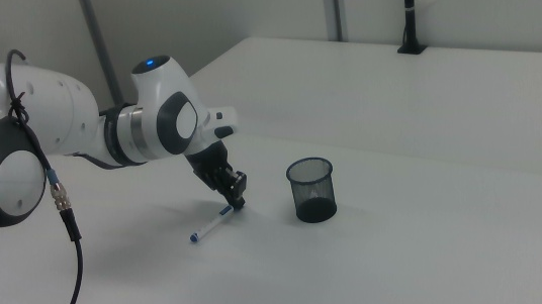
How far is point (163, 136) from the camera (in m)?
0.98
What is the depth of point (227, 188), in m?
1.21
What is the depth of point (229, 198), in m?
1.26
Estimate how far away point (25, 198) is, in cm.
63.0
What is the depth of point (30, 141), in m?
0.66
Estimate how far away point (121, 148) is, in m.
1.00
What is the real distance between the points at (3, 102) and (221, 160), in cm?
51.1
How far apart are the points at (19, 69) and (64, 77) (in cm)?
6.5
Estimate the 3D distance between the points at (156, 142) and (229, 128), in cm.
16.5
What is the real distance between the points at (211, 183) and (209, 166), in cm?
7.9
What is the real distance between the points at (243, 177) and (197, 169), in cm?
8.7
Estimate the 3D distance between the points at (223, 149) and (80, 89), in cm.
40.4
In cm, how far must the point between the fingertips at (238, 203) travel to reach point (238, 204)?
2.1
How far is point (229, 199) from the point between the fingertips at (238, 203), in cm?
2.2
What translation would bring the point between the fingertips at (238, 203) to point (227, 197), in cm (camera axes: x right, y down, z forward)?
-2.1, -1.3, -1.5
